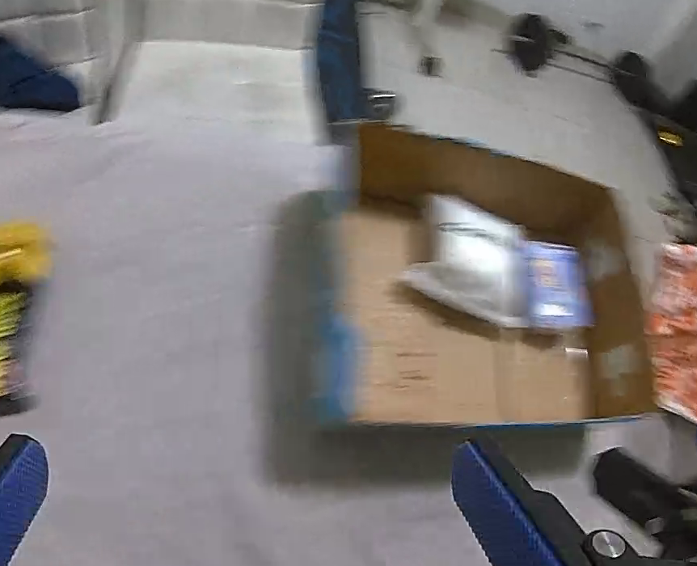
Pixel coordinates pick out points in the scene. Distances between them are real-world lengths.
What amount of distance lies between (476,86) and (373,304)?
5.753 feet

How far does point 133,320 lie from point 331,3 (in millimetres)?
1563

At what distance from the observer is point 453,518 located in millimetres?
420

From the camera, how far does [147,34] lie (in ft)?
3.078

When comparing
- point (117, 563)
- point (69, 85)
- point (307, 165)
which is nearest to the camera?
point (117, 563)

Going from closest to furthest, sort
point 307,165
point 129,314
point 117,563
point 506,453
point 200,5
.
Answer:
point 117,563 < point 129,314 < point 506,453 < point 307,165 < point 200,5

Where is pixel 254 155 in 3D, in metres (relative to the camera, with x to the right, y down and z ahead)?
(-0.098, -0.138, 0.516)

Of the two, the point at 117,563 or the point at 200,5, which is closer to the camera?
the point at 117,563

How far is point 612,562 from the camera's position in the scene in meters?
0.067

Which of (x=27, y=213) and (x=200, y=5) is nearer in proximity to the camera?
(x=27, y=213)

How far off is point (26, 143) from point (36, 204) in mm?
87

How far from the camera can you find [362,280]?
485 mm

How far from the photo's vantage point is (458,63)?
1.966 metres

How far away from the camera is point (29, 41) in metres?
0.787

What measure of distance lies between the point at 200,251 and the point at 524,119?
6.119 ft

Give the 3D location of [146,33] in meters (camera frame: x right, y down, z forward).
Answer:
(-0.420, -0.561, 0.934)

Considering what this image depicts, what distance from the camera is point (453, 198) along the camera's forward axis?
0.501 meters

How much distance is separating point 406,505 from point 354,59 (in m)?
1.434

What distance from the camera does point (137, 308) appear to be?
0.406 meters

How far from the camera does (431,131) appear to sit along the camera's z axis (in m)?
1.700

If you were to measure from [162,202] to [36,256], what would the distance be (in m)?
0.135

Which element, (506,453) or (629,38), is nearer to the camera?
(506,453)

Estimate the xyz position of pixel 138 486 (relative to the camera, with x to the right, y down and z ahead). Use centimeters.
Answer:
(-16.0, 16.3, 34.4)
